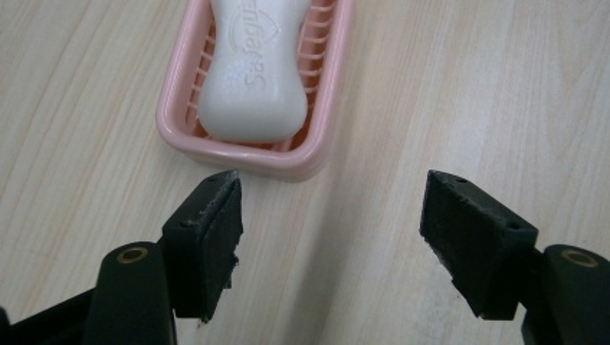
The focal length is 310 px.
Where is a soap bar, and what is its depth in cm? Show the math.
Pixel: (252, 98)
Opposite edges: (208, 69), (297, 72)
Size in pixels = √((297 − 208)² + (72 − 69)²) = 89 px
Real size ≈ 3.9 cm
Distance = focal length × real size / size in pixels = 310 × 3.9 / 89 = 13.6 cm
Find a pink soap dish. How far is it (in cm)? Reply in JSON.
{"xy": [288, 160], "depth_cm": 14.3}
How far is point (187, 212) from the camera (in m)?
0.075
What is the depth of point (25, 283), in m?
0.176
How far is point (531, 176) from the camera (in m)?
0.164
